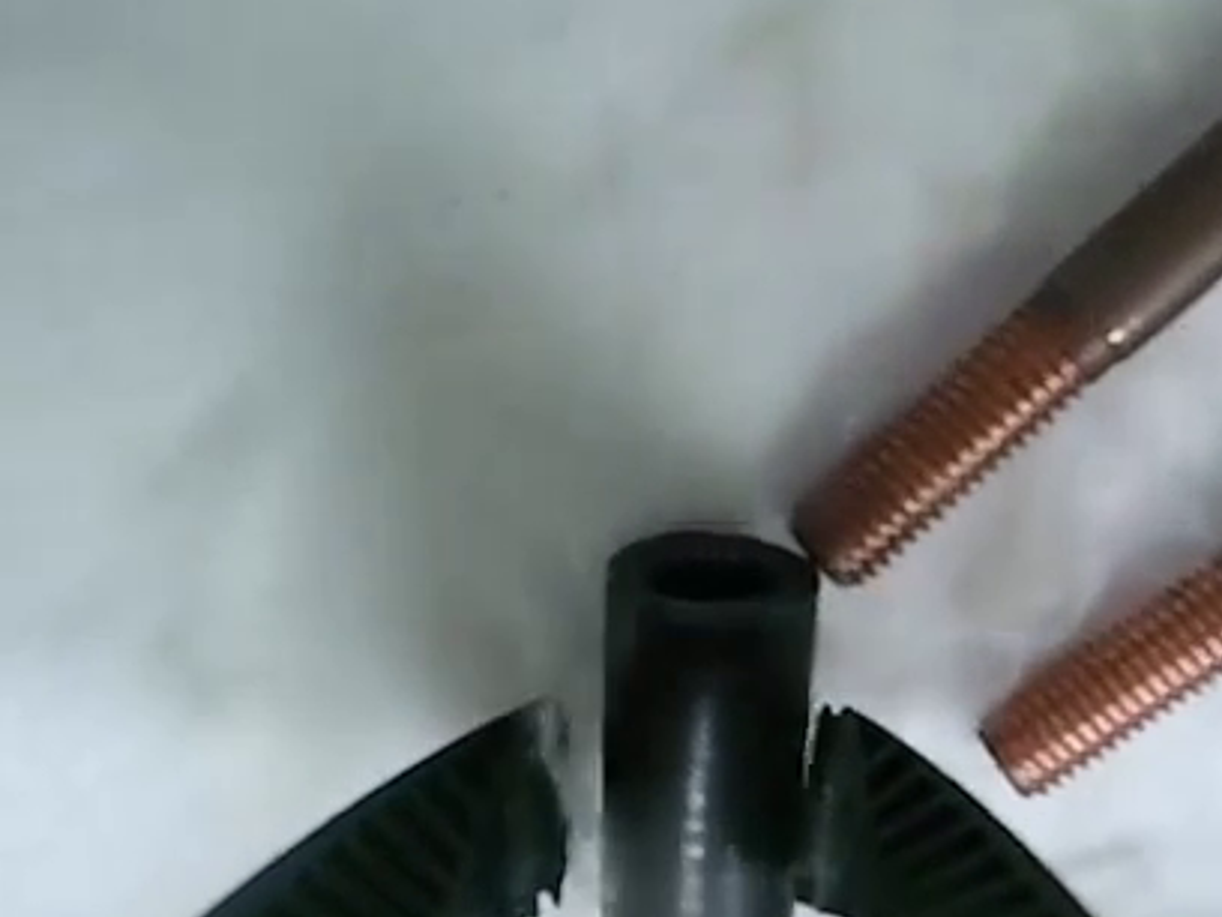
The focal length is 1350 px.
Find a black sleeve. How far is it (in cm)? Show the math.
Position in the image: (708, 708)
Edge pixels: (602, 743), (803, 755)
Apparent size = √((803 - 602)² + (755 - 743)²) = 201 px
Actual size ≈ 1.7 cm
Distance = focal length · actual size / apparent size = 1350 · 1.7 / 201 = 11.4 cm
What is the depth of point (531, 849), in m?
0.114
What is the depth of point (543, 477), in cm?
11.8
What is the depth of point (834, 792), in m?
0.112
